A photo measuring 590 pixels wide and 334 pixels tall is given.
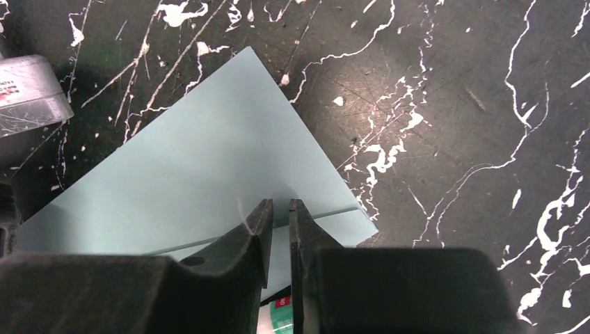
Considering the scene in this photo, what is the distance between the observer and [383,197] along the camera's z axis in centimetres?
15.2

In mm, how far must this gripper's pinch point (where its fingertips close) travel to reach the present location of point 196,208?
43

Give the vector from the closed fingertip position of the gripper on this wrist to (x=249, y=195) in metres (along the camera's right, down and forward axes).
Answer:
(-0.015, -0.005, 0.002)

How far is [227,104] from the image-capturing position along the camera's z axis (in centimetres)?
14.2

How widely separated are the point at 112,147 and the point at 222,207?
0.062 metres

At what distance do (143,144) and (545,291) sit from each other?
226mm

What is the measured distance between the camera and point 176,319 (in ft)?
0.127

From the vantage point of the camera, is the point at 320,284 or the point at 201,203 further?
the point at 201,203

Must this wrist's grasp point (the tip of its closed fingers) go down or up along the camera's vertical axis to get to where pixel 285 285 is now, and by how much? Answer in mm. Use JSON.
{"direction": "down", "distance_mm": 46}

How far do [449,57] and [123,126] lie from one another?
156 mm

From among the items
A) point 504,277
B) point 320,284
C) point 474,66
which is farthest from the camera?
point 504,277

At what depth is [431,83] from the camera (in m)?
0.138

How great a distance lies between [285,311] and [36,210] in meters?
0.142

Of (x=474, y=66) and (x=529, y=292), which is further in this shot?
(x=529, y=292)

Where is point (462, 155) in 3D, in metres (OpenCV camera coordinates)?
(0.081, -0.007, 0.146)

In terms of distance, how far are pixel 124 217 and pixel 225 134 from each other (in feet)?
0.234

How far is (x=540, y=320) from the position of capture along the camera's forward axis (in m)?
0.168

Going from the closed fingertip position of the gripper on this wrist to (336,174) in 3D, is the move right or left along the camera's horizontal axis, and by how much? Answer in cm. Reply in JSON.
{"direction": "right", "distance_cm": 2.8}

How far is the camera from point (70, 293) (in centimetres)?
3.1

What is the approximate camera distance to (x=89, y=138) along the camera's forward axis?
14.8cm

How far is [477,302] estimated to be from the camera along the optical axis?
0.030m

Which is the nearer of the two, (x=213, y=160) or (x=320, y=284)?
(x=320, y=284)

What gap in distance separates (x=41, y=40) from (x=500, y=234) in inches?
9.55

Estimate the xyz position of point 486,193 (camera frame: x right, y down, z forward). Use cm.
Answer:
(9.6, 1.2, 15.0)

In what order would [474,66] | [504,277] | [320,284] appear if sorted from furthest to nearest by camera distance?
[504,277]
[474,66]
[320,284]

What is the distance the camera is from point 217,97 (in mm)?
141

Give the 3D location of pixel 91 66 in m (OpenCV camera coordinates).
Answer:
(-0.095, -0.048, 0.139)
